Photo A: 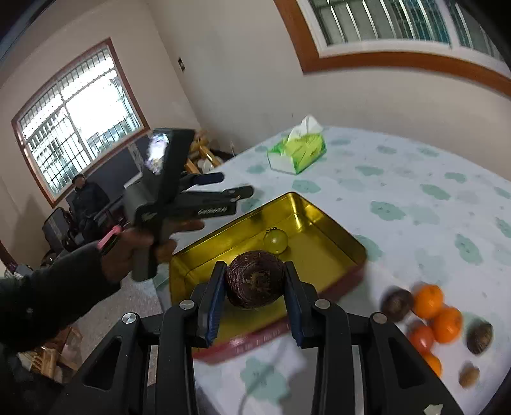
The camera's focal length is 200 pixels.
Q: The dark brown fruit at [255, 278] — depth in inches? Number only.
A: 4.0
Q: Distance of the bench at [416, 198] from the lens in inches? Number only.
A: 10.4
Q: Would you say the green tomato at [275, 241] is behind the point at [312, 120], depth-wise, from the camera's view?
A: Nope.
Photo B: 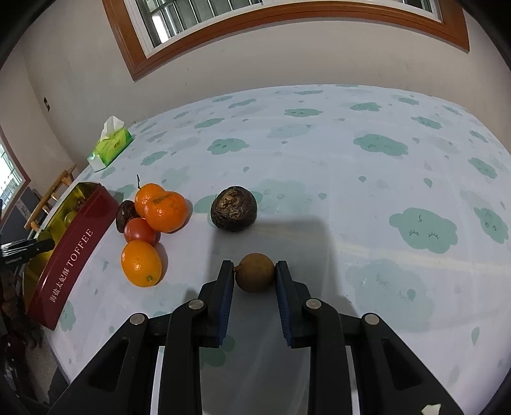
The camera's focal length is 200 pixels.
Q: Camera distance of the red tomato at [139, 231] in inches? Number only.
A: 6.2
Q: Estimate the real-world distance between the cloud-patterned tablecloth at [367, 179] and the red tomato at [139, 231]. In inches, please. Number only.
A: 8.5
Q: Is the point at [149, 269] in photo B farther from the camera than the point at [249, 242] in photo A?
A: Nope.
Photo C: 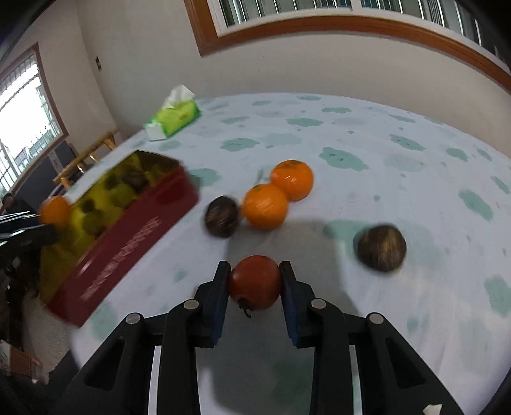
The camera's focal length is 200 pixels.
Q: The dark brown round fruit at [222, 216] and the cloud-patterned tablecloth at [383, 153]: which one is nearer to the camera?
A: dark brown round fruit
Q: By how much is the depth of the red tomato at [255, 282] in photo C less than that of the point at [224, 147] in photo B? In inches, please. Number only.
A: 6.5
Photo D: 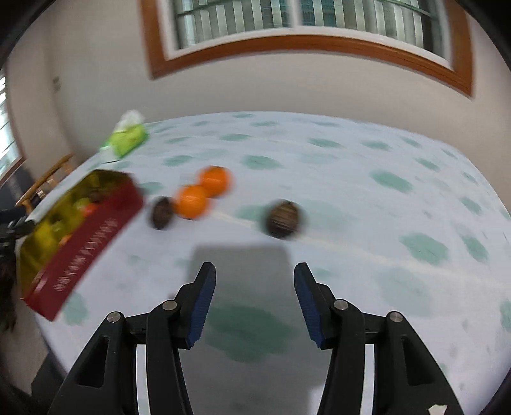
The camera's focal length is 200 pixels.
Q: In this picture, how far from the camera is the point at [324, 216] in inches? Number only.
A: 7.9
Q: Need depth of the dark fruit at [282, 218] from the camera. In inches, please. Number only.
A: 6.9
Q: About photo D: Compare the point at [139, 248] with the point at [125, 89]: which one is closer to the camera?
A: point at [139, 248]
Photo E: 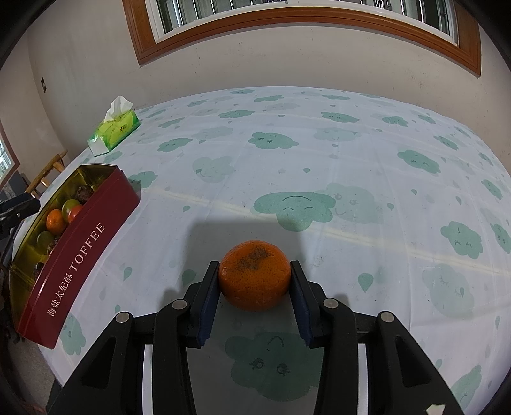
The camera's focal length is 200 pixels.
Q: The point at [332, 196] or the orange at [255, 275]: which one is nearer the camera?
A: orange at [255, 275]
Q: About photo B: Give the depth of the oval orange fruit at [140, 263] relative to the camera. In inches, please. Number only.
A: 5.1
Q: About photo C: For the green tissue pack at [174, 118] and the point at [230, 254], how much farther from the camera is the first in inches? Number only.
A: 9.7
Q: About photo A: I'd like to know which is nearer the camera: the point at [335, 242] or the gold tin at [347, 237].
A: gold tin at [347, 237]
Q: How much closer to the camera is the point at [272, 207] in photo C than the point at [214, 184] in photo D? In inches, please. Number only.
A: 2.8
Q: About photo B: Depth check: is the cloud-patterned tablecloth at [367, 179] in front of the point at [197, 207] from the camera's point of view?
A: Yep.
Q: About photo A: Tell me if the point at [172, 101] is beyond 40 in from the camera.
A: Yep.
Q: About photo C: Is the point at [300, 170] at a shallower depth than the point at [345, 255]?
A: Nope.
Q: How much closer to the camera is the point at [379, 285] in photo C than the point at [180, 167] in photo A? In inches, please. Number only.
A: 3.2
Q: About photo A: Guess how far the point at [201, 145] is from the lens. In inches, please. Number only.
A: 37.6
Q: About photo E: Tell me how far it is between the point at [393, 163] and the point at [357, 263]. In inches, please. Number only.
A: 5.7
